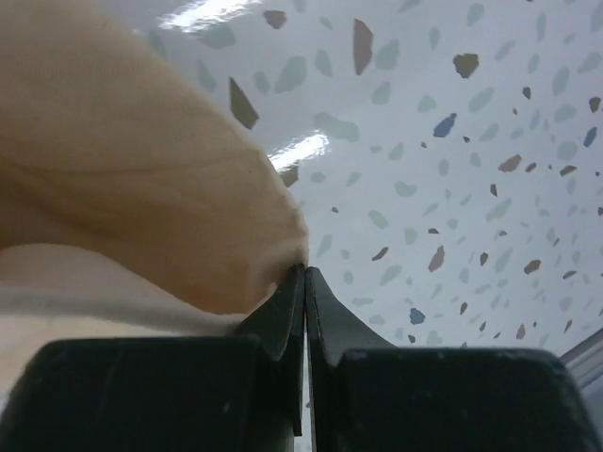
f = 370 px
camera depth of the spot at pixel (x=456, y=140): 25.0 cm
distance camera to the cloth at pixel (x=122, y=188): 17.7 cm
depth of the spot at pixel (x=421, y=98): 22.8 cm
